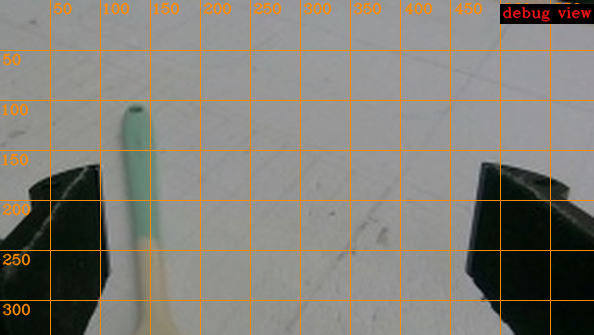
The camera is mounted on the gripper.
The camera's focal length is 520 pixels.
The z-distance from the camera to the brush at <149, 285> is 20.0 centimeters.
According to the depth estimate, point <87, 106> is 29.4 centimeters from the camera.
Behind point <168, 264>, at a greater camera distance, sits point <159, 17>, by 17.5 centimeters.
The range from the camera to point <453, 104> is 32.2 centimeters.
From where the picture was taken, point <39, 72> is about 31.8 centimeters away.
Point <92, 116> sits 28.7 centimeters from the camera.
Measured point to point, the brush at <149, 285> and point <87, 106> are 14.1 centimeters apart.
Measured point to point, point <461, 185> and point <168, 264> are 14.7 centimeters apart.
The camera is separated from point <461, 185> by 26.6 centimeters.
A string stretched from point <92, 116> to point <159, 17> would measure 13.1 centimeters.
